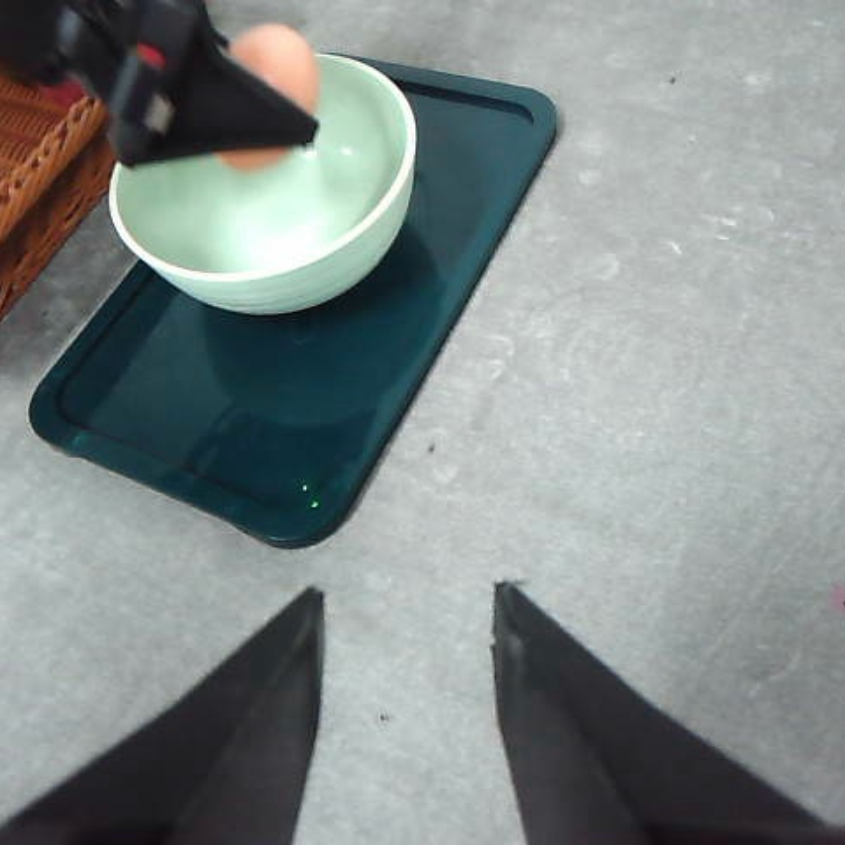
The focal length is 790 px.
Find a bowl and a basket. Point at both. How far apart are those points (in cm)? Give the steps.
Bowl: at (275, 238), depth ≈ 38.4 cm
Basket: at (32, 159), depth ≈ 36.1 cm
Offset in the image plane ≈ 11.0 cm
Depth offset = 38.4 - 36.1 = 2.3 cm
Total distance = sqrt(offset in the image plane^2 + depth offset^2) = sqrt(11.0^2 + 2.3^2) = 11.2 cm
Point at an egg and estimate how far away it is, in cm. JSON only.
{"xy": [271, 51], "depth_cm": 30.5}
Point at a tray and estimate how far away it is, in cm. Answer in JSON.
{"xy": [259, 421], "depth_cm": 34.2}
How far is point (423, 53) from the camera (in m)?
0.453
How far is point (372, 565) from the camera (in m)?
0.306
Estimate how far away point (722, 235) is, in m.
0.357
